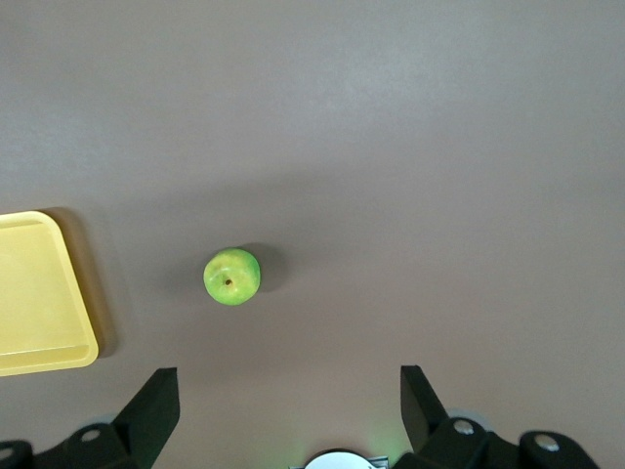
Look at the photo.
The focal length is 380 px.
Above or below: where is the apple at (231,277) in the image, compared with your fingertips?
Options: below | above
above

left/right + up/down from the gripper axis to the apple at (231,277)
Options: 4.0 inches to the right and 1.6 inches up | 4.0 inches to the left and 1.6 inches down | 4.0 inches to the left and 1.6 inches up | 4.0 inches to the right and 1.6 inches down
4.0 inches to the left and 1.6 inches down

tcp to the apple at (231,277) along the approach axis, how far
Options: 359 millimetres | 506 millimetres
359 millimetres

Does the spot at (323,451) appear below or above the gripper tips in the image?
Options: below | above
below

